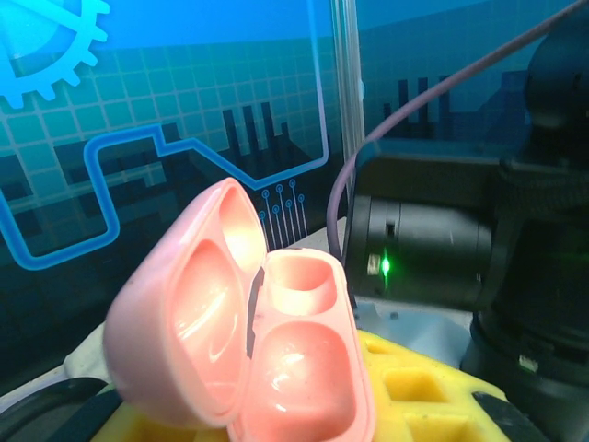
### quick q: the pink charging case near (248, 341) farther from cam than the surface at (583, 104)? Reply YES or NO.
NO

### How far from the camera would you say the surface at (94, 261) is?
About 519 millimetres

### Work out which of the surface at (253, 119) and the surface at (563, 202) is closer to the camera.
The surface at (563, 202)

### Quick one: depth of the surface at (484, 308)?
About 137 millimetres

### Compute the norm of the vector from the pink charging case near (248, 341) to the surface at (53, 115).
About 517 millimetres

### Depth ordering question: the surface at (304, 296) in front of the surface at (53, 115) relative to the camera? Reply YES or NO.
YES

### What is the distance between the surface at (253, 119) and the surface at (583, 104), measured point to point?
About 590 millimetres

